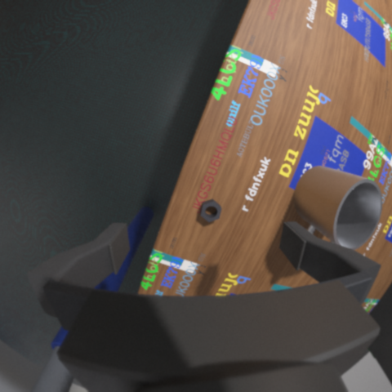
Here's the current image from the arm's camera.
How far away from the viewer does the mug near [327, 201] sit? Answer in inches. Reply in plain English. Answer: 5.8 inches or so.
Of the spot at pixel [130, 20] and the nut near [214, 214], which has the smaller depth? Reply in plain English. Answer: The nut near [214, 214], I think.
Tell me the distance from the viewpoint to the spot at pixel [137, 56]. Answer in inches. Reply in plain English. Answer: 35.7 inches.
Out of the spot at pixel [27, 52] and the spot at pixel [248, 15], which is closer in? Reply in plain English. Answer: The spot at pixel [248, 15] is closest.
Report the point-to-point distance between the nut near [214, 214] and the mug near [327, 201]. Answer in inches. Reply in plain English. Answer: I get 4.4 inches.
how far is the spot at pixel [27, 52] from the spot at pixel [105, 113] in real life
Answer in inches. Reply in plain English. Answer: They're about 36.8 inches apart.
What's the camera's distance to the spot at pixel [91, 181]? Answer in inches. Reply in plain English. Answer: 43.1 inches from the camera.
